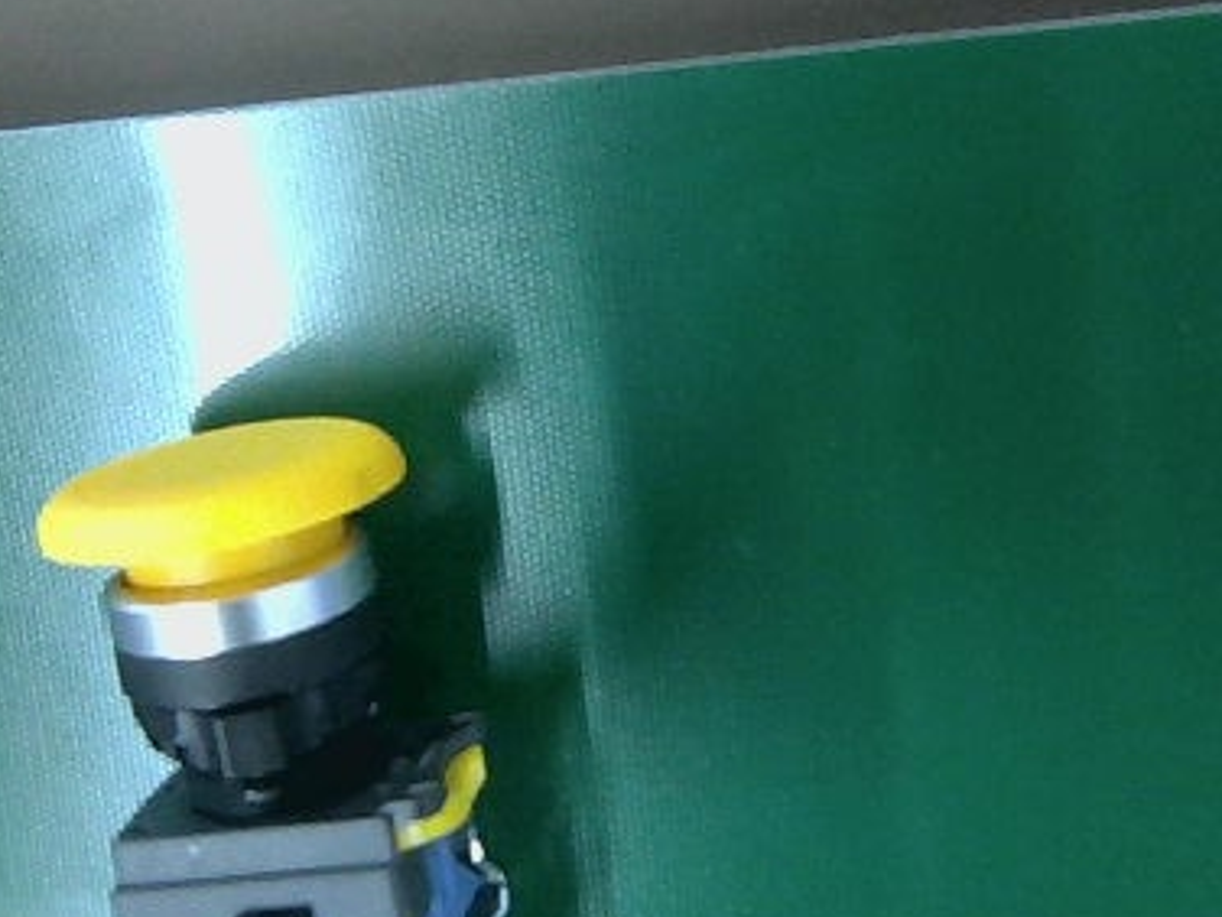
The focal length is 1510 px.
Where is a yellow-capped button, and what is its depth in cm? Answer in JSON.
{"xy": [251, 502], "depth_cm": 15.9}
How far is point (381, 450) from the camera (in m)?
0.174
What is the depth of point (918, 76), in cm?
16.8
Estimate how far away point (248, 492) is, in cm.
15.9
